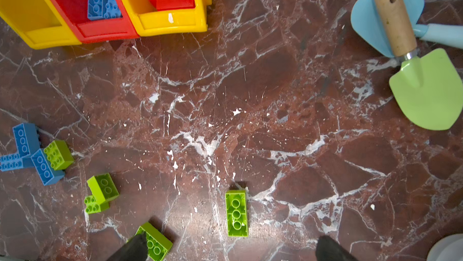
With the small green brick near <101, 186> as the reference, the green lego near <238, 227> lies to the right in the picture.
The small green brick near <101, 186> is the target; the vertical direction the green lego near <238, 227> needs to travel in the image is up.
Horizontal side of the fingertips where the blue lego near <50, 176> appears: left
